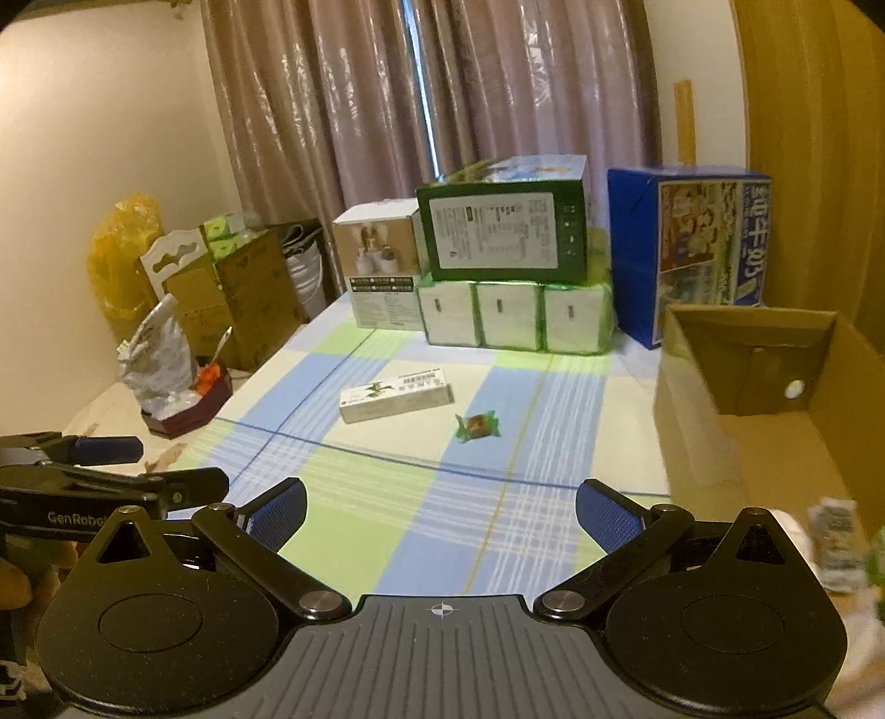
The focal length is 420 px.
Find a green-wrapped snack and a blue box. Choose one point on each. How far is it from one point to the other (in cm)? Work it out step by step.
Green-wrapped snack: at (480, 425), depth: about 43.1 cm
Blue box: at (690, 230), depth: about 42.3 cm
Gap across the image: about 35.4 cm
Depth gap = 43.1 - 42.3 = 0.8 cm
Distance = sqrt(gap across the image^2 + depth gap^2) = sqrt(35.4^2 + 0.8^2) = 35.4 cm
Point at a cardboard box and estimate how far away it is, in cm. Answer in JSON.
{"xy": [511, 218], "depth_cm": 45.1}
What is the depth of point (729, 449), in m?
0.189
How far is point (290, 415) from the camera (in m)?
0.512
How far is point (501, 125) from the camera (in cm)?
124.4
